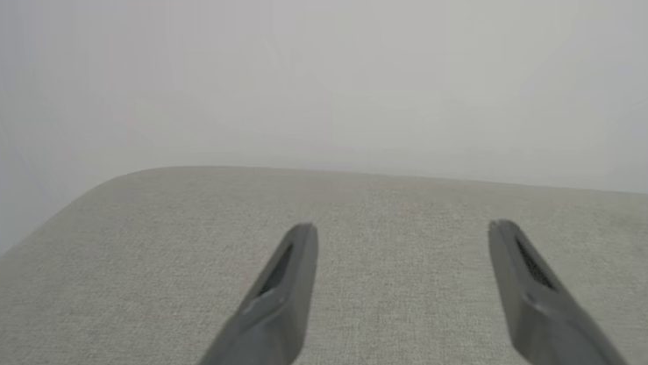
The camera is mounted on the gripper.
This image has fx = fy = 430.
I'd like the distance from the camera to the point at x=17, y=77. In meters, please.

0.659m

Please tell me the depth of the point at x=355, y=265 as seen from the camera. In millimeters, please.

333mm

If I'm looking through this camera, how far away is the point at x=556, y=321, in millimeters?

63mm

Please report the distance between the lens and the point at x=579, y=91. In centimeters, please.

57.2cm

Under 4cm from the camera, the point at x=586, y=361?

no

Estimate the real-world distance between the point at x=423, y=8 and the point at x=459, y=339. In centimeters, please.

43.5cm

